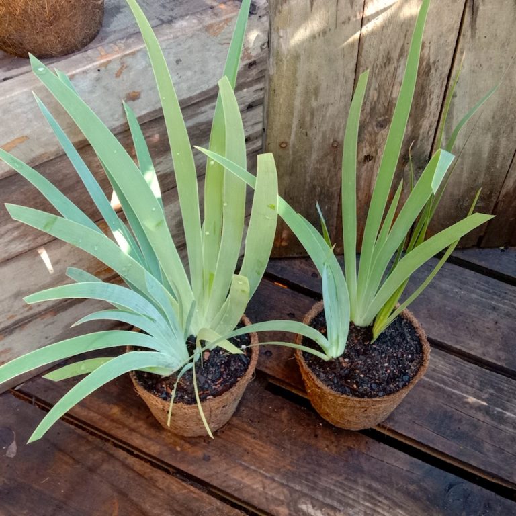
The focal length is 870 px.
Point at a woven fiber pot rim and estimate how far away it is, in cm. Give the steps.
Pixel: (375, 400)
Endpoints: (295, 354), (427, 366)
Span in pixels = sqrt((427 - 295)**2 + (366 - 354)**2) = 133 px
Real span ~ 13.6 cm
Depth = focal length * real span / span in pixels = 870 * 13.6 / 133 = 89.0 cm
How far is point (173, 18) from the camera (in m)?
0.844
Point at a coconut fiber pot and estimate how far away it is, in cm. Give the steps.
Pixel: (351, 403)
Endpoints: (310, 400), (427, 365)
Span in pixels = sqrt((427 - 310)**2 + (400 - 365)**2) = 122 px
Real span ~ 12.4 cm
Depth = focal length * real span / span in pixels = 870 * 12.4 / 122 = 88.4 cm
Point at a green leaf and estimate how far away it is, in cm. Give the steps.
Pixel: (123, 177)
Endpoints: (32, 56), (191, 299)
Span in pixels = sqrt((191 - 32)**2 + (299 - 56)**2) = 290 px
Real span ~ 24.4 cm
Depth = focal length * real span / span in pixels = 870 * 24.4 / 290 = 73.2 cm
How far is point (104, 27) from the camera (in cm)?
83.5
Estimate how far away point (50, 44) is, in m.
0.787
